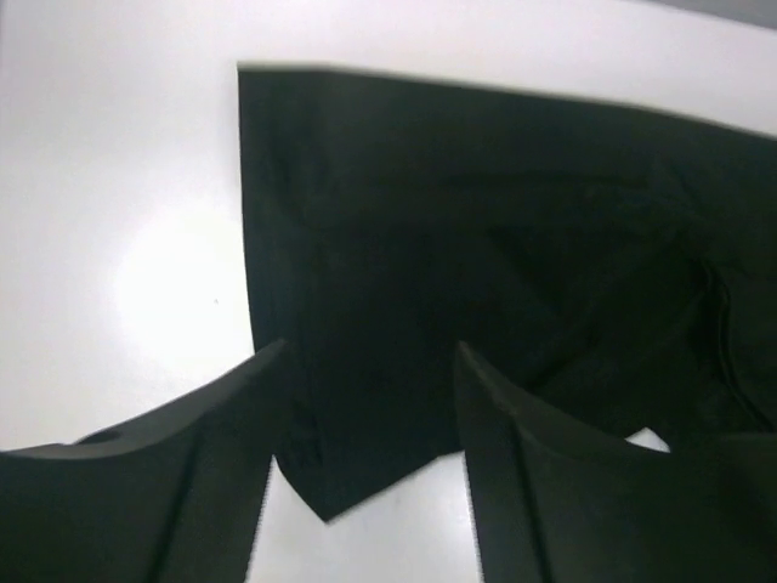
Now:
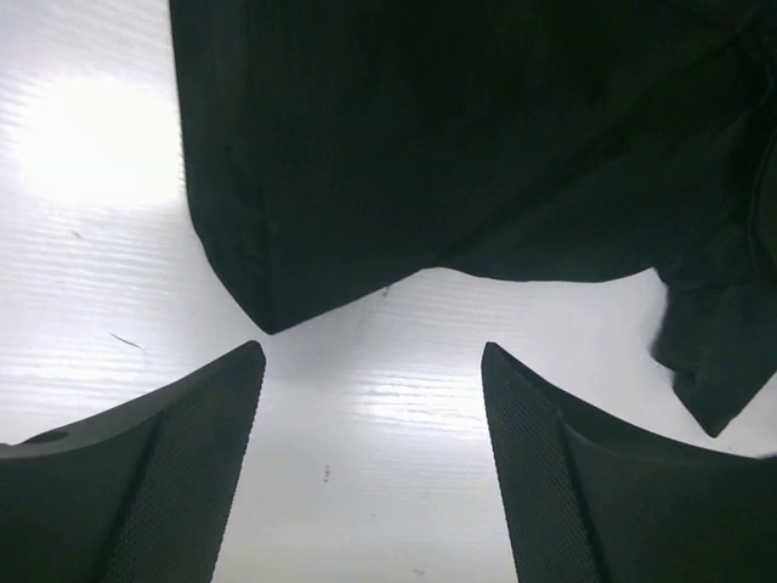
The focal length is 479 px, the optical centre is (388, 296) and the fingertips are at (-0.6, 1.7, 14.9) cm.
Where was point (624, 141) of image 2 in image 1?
[593, 335]
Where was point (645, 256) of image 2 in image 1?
[634, 422]
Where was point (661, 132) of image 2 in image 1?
[623, 323]
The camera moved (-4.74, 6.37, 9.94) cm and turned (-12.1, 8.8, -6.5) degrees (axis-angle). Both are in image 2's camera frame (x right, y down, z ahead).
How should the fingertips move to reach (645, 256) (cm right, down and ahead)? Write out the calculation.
Same point in image 1: (634, 422)
Lens distortion: small
Corrected for the turn = (634, 422) rotated by (12.1, -8.8, 6.5) degrees = (532, 334)
Disparity in x = 532 - 645 = -113 px
Pixels from centre = 532 - 388 = 144 px
Depth = (focal length × move right - pixels from centre × move ahead) / disparity = (479 × (-4.74) - 144 × 9.94) / (-113) = (-2270.46 - 1431.36) / (-113) = -3701.82 / (-113) = 32.8 cm
Right of the camera ≈ 17.8 cm
Down from the camera ≈ -2.7 cm
From the fingertips = (right, down, depth) - fingertips = (17.8, -2.7, 32.8) - (-0.6, 1.7, 14.9) = (18.4, -4.4, 17.9) cm
Would closing now pinch that exact spot? no
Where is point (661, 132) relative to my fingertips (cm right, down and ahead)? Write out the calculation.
Same point in image 1: (623, 323)
Lens distortion: small
Corrected for the turn = (623, 323) rotated by (12.1, -8.8, 6.5) degrees = (540, 244)
Disparity in x = 540 - 661 = -121 px
Pixels from centre = 540 - 388 = 152 px
Depth = (focal length × move right - pixels from centre × move ahead) / disparity = (479 × (-4.74) - 152 × 9.94) / (-121) = (-2270.46 - 1510.88) / (-121) = -3781.34 / (-121) = 31.3 cm
Right of the camera ≈ 18.1 cm
Down from the camera ≈ -10.8 cm
From the fingertips = (right, down, depth) - fingertips = (18.1, -10.8, 31.3) - (-0.6, 1.7, 14.9) = (18.7, -12.5, 16.4) cm
Would closing now pinch that exact spot? no
